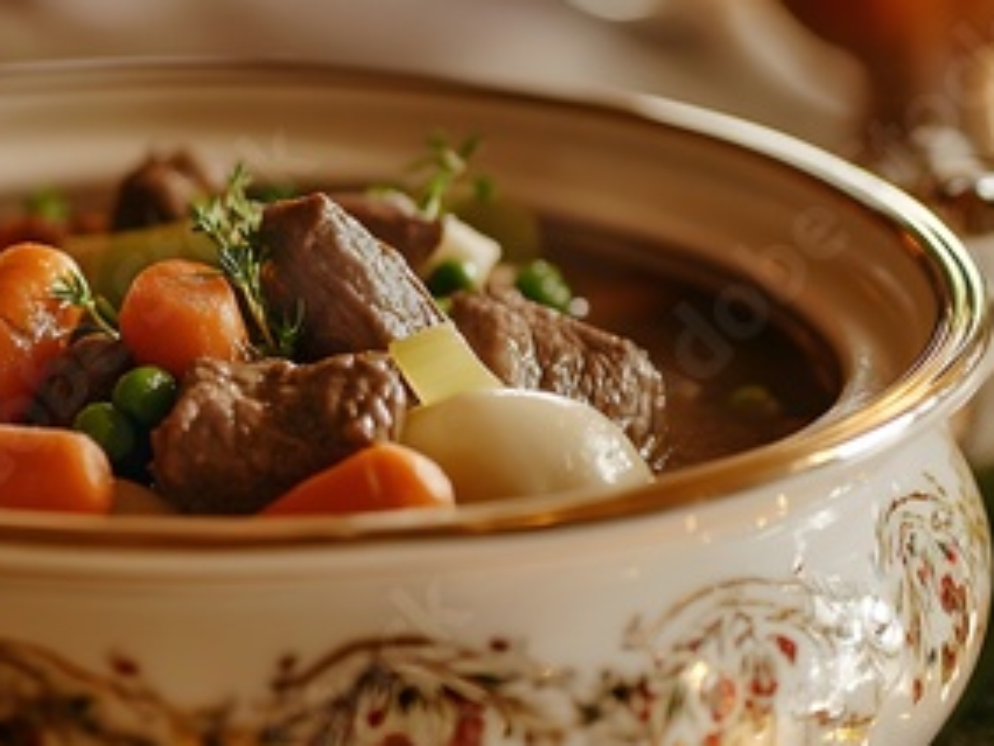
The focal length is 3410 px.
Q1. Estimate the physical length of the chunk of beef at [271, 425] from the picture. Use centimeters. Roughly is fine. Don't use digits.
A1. Four centimetres.

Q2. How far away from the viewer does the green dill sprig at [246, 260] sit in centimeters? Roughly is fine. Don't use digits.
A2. Fifty-six centimetres.

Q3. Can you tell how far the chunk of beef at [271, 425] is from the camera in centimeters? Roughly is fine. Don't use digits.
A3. Fifty-one centimetres.

